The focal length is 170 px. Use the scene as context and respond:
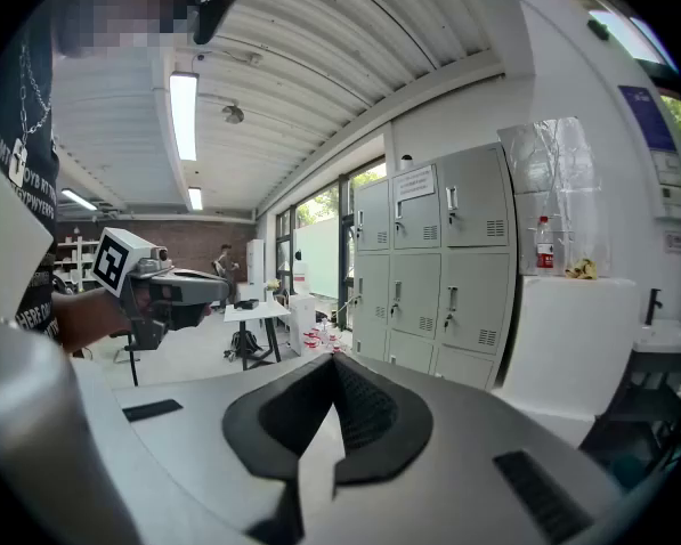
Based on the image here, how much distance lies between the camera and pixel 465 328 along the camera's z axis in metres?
0.655

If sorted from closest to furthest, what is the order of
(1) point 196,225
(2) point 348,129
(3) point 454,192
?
(3) point 454,192 → (2) point 348,129 → (1) point 196,225

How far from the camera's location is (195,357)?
1.913 metres

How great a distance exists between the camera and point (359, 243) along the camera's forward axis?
1.157 meters

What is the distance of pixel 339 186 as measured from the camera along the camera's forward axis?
91.14 inches

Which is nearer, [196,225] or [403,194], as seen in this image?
[403,194]

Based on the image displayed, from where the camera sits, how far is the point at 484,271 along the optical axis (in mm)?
599

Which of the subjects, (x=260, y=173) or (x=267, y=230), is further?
(x=267, y=230)

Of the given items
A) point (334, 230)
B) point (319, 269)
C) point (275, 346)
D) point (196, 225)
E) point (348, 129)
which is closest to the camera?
point (348, 129)

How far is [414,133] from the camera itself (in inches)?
46.71

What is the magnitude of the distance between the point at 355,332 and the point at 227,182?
11.908ft

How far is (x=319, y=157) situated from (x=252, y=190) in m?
2.171

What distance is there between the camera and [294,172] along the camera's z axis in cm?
268.2

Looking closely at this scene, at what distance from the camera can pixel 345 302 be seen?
2.377m

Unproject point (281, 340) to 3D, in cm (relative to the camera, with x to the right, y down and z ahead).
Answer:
(-101.9, 118.0, 277.8)

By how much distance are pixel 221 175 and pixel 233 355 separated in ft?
10.032

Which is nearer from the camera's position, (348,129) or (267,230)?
(348,129)

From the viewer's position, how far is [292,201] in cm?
345.4

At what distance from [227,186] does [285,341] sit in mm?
3330

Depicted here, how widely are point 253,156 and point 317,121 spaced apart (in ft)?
3.944

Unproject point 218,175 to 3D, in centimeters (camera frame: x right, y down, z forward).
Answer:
(-221.8, -178.2, 247.3)

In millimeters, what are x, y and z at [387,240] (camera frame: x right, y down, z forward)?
(275, -190, 985)

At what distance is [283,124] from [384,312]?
7.380 feet
